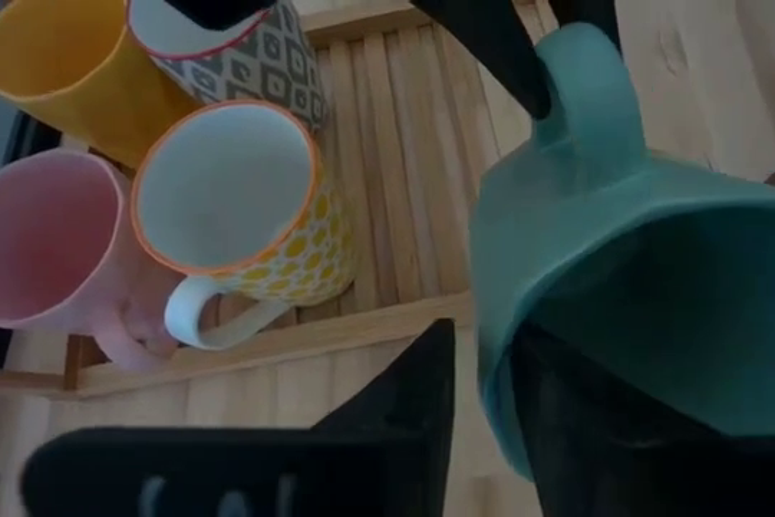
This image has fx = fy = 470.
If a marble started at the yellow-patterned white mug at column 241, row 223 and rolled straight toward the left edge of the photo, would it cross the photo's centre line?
no
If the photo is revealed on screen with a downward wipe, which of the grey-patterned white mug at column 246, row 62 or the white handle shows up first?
the grey-patterned white mug
